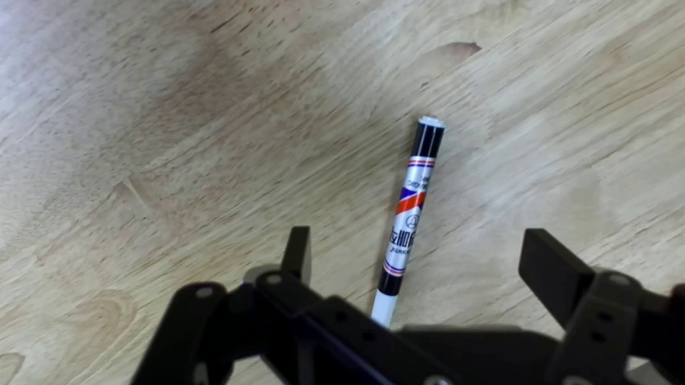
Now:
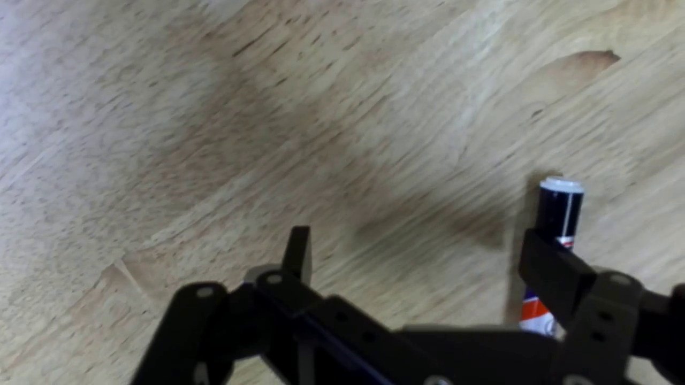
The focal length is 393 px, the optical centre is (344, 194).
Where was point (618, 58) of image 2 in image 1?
[480, 48]
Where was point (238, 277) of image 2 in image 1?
[214, 194]
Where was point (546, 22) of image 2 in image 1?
[430, 20]
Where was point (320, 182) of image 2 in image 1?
[273, 127]
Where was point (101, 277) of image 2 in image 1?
[113, 191]
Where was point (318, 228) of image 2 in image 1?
[271, 160]
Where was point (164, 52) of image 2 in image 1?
[161, 27]
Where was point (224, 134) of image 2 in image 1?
[204, 89]
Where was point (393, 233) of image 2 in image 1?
[325, 166]
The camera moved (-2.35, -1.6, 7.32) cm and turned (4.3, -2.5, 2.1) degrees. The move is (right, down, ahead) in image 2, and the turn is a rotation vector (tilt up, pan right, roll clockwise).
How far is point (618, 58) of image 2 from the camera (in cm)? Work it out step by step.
In image 1: (480, 48)
Lens distortion: small
Corrected for the turn = (480, 48) rotated by (-4.3, 2.5, -2.1) degrees = (491, 74)
Shift in x = 491 - 618 = -127 px
Pixels from centre = 491 - 344 = 147 px
Depth = (focal length * move right - pixels from centre * move ahead) / shift = (393 * (-2.35) - 147 * 7.32) / (-127) = (-923.55 - 1076.04) / (-127) = -1999.59 / (-127) = 15.7 cm
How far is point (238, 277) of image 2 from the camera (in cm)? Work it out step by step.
In image 1: (214, 194)
Lens distortion: small
Corrected for the turn = (214, 194) rotated by (-4.3, 2.5, -2.1) degrees = (233, 228)
Shift in y = 228 - 277 = -49 px
Pixels from centre = 228 - 194 = 34 px
Depth = (focal length * move down - pixels from centre * move ahead) / shift = (393 * (-1.6) - 34 * 7.32) / (-49) = (-628.8 - 248.88) / (-49) = -877.68 / (-49) = 17.9 cm
